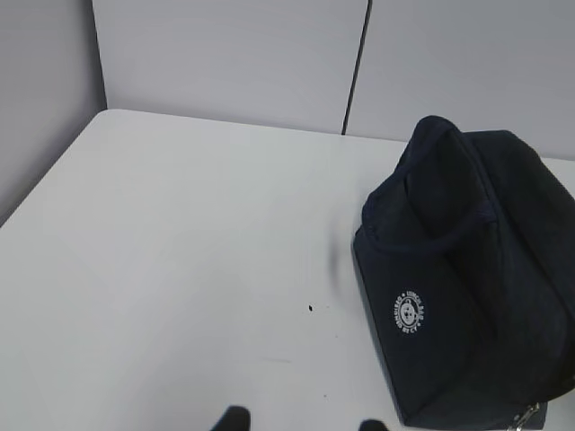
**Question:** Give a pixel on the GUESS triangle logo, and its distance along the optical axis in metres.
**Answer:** No GUESS triangle logo in view, so I can't say.

